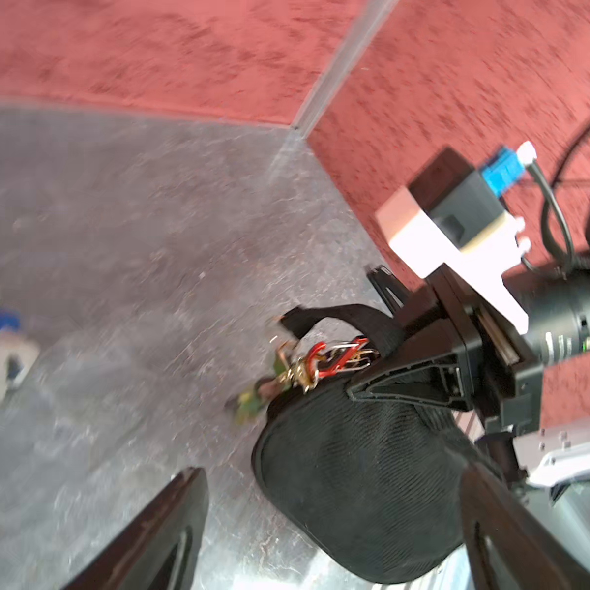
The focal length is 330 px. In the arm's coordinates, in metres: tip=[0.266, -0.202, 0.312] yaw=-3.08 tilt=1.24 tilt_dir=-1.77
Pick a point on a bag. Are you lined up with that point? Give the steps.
Bag: pixel (359, 468)
Going straight down, the gripper lands at: (122, 550)
Error right in the picture ≈ 0.114 m
Error up in the picture ≈ 0.041 m
Picture right, in the arm's axes = (cos(yaw), sin(yaw)) = (cos(-3.08), sin(-3.08)) = (-0.998, -0.062)
Picture up, in the arm's axes = (-sin(yaw), cos(yaw)) = (0.062, -0.998)
Move = error right · picture right + error up · picture up = 0.114 · (-0.998, -0.062) + 0.041 · (0.062, -0.998) = (-0.111, -0.048) m
Goal = tip + move = (0.266, -0.202) + (-0.111, -0.048) = (0.155, -0.250) m
Distance to move = √((-0.111)² + (-0.048)²) = 0.121 m
Lined up (within 0.02 m)? 0.121 ≥ 0.02, so no
